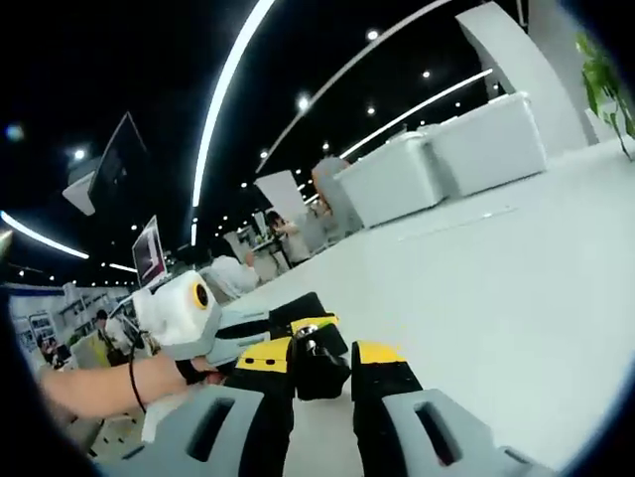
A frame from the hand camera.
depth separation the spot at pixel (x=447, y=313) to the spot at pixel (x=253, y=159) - 385 cm
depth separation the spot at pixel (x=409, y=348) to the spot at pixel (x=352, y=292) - 17 cm
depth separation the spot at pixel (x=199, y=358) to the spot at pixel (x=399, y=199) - 61 cm
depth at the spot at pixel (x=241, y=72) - 187 cm
